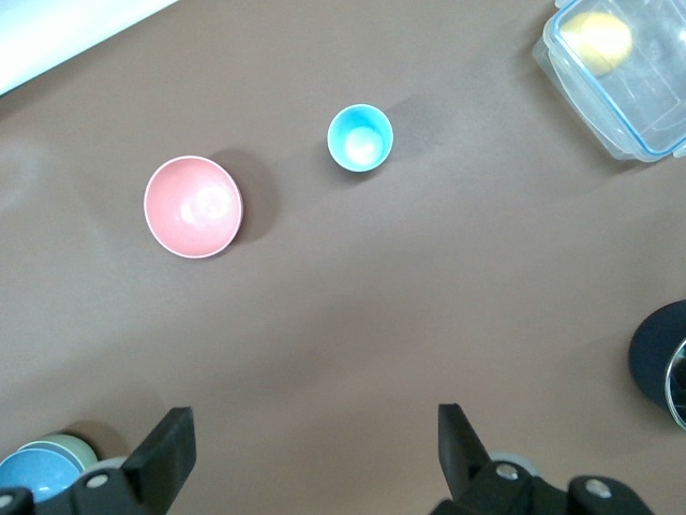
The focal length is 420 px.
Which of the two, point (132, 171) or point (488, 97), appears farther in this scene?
point (132, 171)

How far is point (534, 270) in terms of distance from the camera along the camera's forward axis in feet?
1.832

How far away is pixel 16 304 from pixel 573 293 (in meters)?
0.834

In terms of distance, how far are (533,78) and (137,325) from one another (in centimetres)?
65.7

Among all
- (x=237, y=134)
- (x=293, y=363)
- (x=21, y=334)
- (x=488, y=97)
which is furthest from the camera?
(x=21, y=334)

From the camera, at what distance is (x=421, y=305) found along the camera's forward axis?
58.1cm

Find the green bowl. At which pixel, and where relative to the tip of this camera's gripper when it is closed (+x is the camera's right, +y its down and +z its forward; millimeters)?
(77, 450), offset (-398, 232, 463)

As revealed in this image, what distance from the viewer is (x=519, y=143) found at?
53.6 cm

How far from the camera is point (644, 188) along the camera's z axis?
20.79 inches

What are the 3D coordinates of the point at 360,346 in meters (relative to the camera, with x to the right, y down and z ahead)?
(0.022, 0.125, 0.599)

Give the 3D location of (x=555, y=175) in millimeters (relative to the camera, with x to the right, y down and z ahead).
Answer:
(274, -109, 537)

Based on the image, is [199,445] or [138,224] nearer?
[138,224]

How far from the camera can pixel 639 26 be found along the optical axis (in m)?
0.471

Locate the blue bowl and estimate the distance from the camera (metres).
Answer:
(31, 479), 0.638 metres

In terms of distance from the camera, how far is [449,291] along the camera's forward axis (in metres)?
0.574

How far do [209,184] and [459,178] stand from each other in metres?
0.340

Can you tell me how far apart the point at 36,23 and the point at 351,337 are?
23.91 inches

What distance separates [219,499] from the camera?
0.663 meters

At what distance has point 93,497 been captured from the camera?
0.097m
